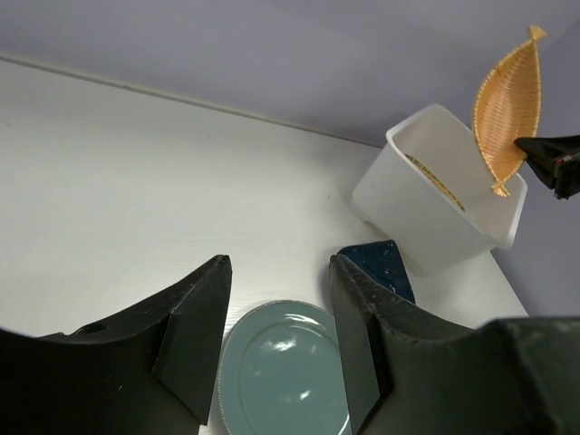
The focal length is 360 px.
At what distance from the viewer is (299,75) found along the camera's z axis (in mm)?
709

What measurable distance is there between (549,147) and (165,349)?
582 mm

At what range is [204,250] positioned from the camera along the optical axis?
495 millimetres

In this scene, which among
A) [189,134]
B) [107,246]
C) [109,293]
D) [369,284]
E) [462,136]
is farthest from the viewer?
[462,136]

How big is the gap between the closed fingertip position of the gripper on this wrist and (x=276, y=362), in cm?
33.4

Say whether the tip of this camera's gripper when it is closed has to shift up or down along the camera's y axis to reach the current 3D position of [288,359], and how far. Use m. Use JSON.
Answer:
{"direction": "down", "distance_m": 0.159}

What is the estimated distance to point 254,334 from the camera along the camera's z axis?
0.444 metres

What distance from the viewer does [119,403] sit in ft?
0.203

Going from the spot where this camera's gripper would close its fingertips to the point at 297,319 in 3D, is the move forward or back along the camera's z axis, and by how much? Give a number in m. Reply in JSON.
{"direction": "forward", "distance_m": 0.336}

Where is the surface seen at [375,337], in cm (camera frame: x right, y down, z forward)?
(1.6, 2.3, 7.0)

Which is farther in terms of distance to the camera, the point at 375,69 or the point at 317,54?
the point at 375,69

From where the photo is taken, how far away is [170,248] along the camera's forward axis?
47.3 centimetres

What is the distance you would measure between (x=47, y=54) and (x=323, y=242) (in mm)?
542

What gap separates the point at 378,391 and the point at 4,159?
540 mm

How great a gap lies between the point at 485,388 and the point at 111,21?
26.64 inches

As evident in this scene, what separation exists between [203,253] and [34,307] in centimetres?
19.8

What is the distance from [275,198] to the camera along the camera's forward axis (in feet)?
2.043

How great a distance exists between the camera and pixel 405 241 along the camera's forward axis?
0.655 meters

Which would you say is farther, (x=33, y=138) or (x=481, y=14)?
(x=481, y=14)

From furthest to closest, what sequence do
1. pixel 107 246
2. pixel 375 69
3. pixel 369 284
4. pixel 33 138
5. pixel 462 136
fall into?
pixel 462 136 → pixel 375 69 → pixel 33 138 → pixel 107 246 → pixel 369 284

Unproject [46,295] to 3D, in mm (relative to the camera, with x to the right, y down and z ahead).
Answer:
(-262, 78, 374)

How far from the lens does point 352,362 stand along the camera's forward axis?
9.8cm

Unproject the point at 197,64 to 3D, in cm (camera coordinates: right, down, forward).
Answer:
(-17.3, -28.6, 63.7)

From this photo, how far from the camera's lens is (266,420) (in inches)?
15.60

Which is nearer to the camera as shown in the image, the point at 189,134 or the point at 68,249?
the point at 68,249

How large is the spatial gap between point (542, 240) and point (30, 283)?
0.936 metres

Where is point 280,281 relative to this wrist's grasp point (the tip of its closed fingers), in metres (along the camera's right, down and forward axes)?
(-0.012, 0.070, 0.375)
